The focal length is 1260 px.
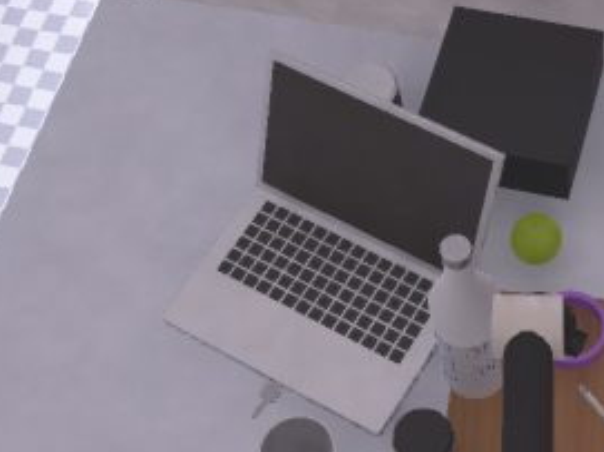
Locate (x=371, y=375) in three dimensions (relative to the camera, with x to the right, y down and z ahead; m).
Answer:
(0.079, 0.173, 1.459)

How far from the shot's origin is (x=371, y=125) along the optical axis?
1.460 metres

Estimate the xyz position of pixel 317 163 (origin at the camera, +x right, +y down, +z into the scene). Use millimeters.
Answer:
(19, -75, 1536)

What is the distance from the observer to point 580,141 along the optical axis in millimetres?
1533

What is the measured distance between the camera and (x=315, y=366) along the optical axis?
58.18 inches

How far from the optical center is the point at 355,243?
60.92 inches

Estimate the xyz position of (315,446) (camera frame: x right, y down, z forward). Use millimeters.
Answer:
(14, 249, 1421)

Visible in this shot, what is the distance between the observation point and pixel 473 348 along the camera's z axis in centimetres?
130.6

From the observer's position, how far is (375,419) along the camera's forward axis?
1.431 metres

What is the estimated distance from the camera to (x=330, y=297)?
1518mm

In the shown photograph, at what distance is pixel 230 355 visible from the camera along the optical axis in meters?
1.506

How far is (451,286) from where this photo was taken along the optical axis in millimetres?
1235
